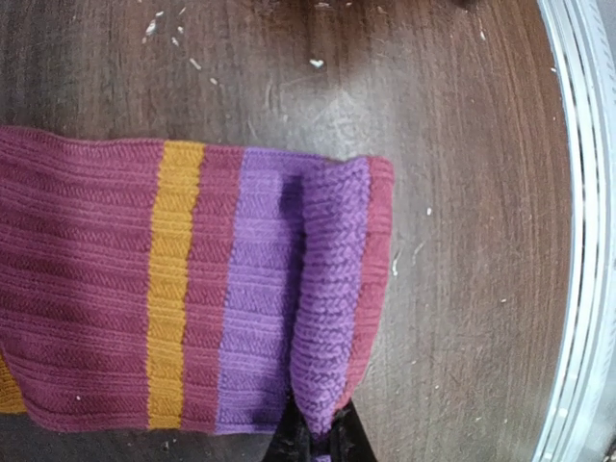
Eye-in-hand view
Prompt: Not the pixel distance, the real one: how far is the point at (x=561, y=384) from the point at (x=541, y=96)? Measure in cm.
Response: 19.4 cm

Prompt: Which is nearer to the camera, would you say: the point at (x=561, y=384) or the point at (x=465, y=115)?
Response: the point at (x=465, y=115)

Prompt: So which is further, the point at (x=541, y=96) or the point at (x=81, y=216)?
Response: the point at (x=541, y=96)

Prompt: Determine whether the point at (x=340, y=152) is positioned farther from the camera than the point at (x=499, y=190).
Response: no

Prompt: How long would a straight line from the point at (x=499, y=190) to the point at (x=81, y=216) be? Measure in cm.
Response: 14.6 cm

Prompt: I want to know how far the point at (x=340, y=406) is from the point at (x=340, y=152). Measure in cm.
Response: 7.1 cm

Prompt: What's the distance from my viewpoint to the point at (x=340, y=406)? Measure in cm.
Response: 7.6 cm

